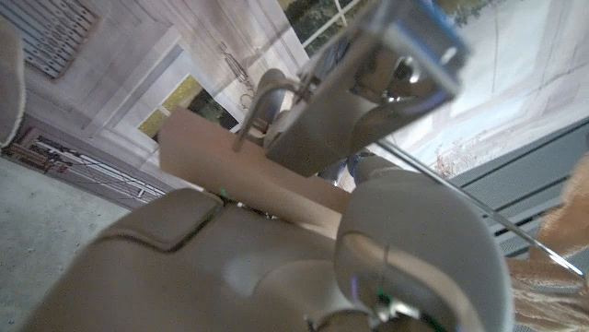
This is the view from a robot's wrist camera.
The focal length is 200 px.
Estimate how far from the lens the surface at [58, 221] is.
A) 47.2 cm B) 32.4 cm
A
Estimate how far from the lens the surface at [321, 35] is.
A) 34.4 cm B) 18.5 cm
A
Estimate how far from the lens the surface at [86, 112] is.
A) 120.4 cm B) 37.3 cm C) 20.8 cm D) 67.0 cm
B
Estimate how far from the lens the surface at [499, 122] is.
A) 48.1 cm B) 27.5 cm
A
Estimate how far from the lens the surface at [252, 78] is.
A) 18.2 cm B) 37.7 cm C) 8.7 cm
B
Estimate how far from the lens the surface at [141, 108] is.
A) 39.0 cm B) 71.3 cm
A
